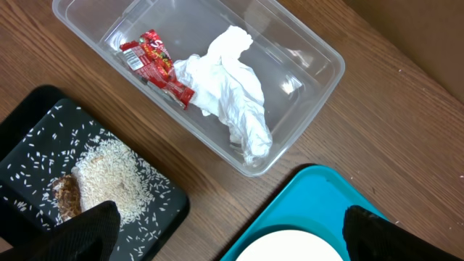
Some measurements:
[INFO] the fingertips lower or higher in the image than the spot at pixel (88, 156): lower
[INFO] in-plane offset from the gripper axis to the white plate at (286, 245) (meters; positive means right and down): (0.081, 0.242)
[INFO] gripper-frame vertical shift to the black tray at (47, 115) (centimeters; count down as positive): 6.0
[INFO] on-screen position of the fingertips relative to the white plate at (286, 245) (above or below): above
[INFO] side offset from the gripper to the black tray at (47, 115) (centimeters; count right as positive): -27.8
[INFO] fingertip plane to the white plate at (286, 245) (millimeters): 175
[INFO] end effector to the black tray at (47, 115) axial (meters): 0.253
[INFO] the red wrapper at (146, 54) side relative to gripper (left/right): left
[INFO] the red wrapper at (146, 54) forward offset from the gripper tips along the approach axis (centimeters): 29.3
